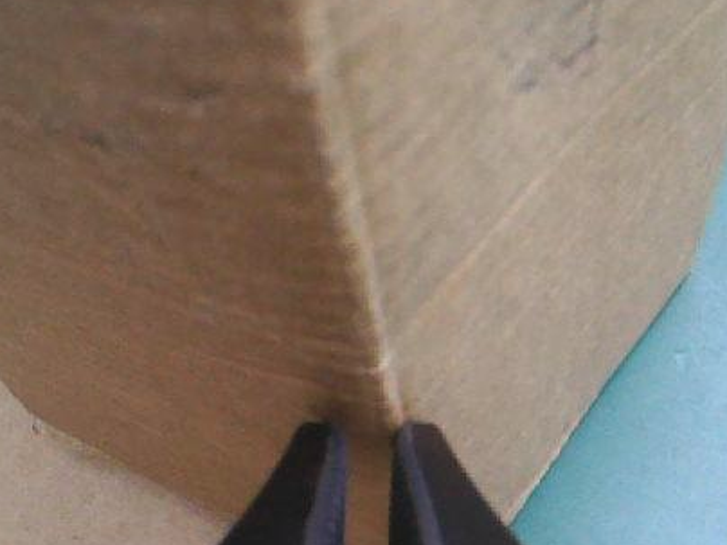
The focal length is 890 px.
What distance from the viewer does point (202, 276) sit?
11.0 centimetres

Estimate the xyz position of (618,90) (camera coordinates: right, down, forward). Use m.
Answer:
(0.036, -0.026, 0.127)

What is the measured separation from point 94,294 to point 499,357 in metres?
0.063

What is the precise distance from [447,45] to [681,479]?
144 millimetres

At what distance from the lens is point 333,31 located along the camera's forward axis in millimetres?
73

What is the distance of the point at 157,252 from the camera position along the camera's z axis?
11.1 centimetres

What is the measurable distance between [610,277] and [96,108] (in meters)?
0.111

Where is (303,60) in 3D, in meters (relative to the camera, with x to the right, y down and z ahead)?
(-0.005, -0.017, 0.072)

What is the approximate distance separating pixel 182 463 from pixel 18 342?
42 millimetres

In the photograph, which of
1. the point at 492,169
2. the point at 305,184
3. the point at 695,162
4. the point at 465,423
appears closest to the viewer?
the point at 305,184

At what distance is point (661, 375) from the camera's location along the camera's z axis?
21.0cm

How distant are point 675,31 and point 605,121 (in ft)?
0.061

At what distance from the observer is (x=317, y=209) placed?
0.085 meters

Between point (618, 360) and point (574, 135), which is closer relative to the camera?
point (574, 135)

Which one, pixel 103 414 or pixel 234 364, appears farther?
pixel 103 414

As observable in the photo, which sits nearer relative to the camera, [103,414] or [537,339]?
[537,339]

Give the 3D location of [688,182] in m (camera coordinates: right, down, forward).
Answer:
(0.067, -0.019, 0.184)

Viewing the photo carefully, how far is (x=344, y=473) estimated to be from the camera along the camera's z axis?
11.2cm

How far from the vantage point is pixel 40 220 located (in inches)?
4.85

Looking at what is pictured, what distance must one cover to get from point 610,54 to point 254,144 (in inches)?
2.29

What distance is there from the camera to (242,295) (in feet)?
0.353

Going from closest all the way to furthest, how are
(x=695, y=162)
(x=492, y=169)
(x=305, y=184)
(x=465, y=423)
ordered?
(x=305, y=184) → (x=492, y=169) → (x=465, y=423) → (x=695, y=162)

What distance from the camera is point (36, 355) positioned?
0.182m
